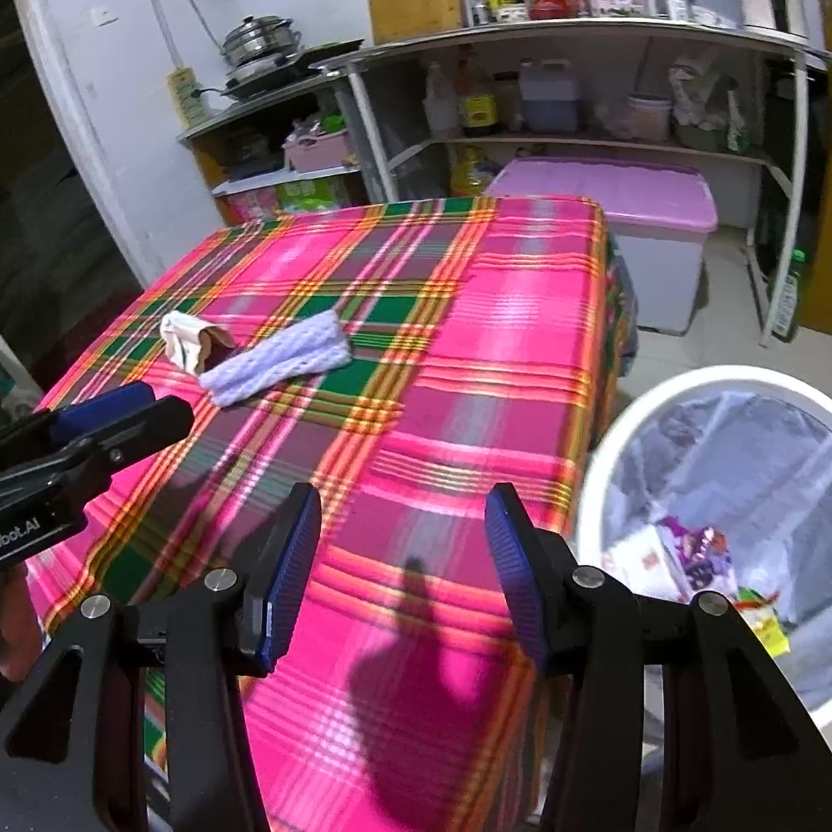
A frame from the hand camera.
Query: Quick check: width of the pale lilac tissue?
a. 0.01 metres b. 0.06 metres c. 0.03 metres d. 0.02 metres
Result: c
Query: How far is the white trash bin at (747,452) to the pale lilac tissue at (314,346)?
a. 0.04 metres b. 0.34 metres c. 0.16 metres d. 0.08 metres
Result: b
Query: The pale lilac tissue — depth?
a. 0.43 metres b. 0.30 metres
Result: b
